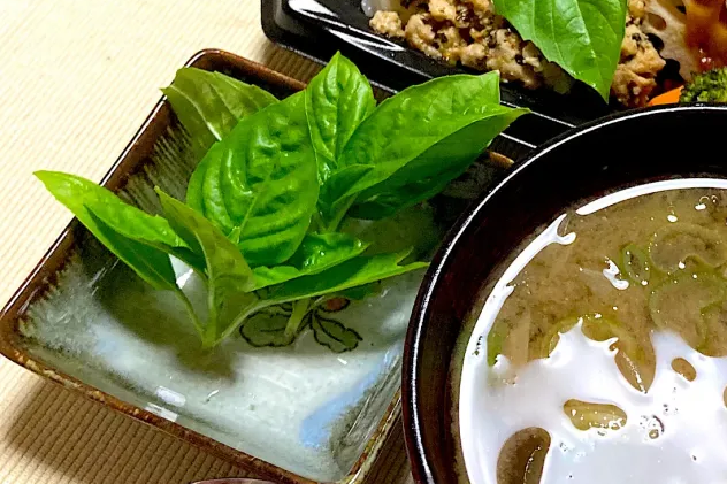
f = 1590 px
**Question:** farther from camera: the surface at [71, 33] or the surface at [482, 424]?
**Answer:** surface at [71, 33]

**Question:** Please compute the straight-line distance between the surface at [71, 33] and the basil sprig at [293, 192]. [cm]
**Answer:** 12

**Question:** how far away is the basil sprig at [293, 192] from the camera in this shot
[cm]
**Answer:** 33

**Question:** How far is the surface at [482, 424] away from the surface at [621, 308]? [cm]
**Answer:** 4

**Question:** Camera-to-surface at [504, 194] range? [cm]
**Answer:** 32

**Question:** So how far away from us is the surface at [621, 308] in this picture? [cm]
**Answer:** 32

